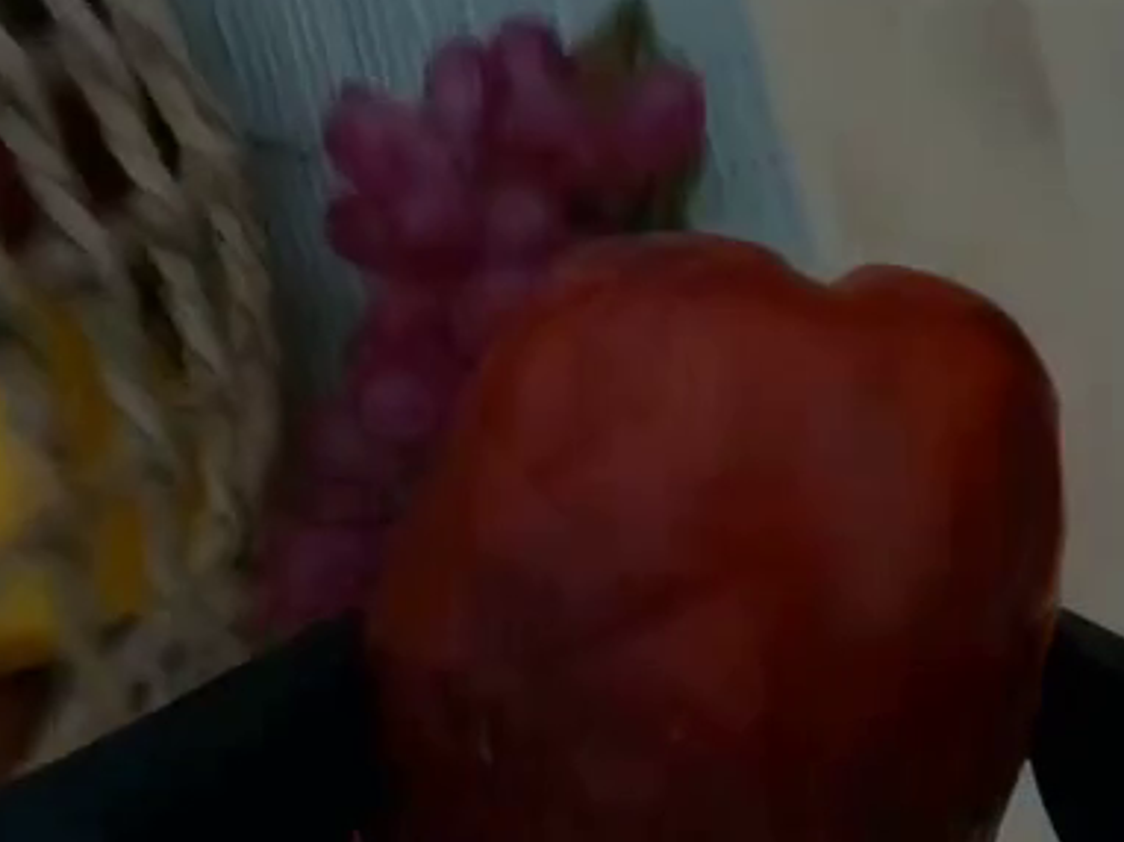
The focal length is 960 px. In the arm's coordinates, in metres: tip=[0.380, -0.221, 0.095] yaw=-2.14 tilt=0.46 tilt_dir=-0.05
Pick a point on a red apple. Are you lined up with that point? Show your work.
Red apple: pixel (707, 607)
Where the gripper would land: (713, 664)
Gap right in the picture ≈ 0.005 m
Gap up in the picture ≈ 0.009 m
Picture right, in the arm's axes = (cos(yaw), sin(yaw)) = (cos(-2.14), sin(-2.14)) = (-0.539, -0.842)
Picture up, in the arm's axes = (-sin(yaw), cos(yaw)) = (0.842, -0.539)
Move = gap right × picture right + gap up × picture up = 0.005 × (-0.539, -0.842) + 0.009 × (0.842, -0.539) = (0.005, -0.009) m
Target = tip + move = (0.380, -0.221) + (0.005, -0.009) = (0.385, -0.230) m
Length of the move = √(0.005² + (-0.009)²) = 0.010 m
Lined up (within 0.02 m)? 0.010 < 0.02, so yes
